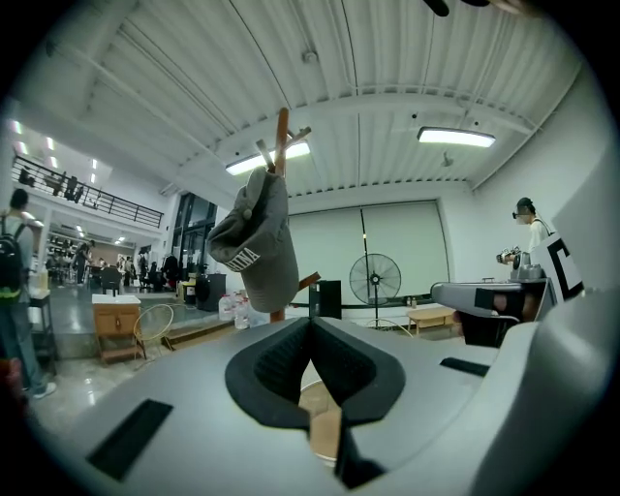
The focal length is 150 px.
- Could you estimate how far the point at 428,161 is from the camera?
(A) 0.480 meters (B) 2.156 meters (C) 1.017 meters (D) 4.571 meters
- (B) 2.156 meters
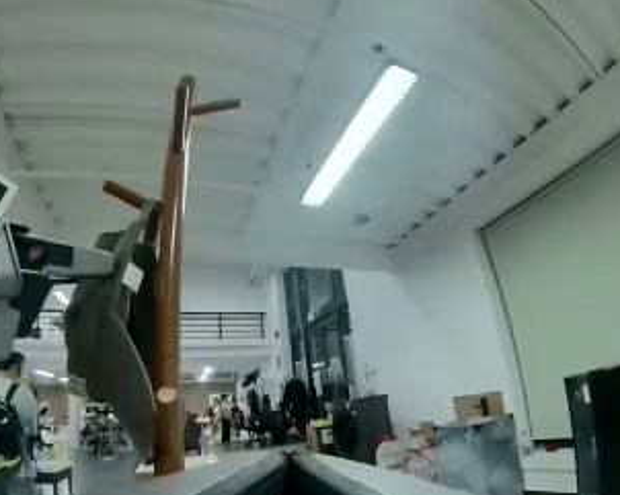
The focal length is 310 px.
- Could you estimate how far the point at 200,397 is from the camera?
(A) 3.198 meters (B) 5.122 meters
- (B) 5.122 meters
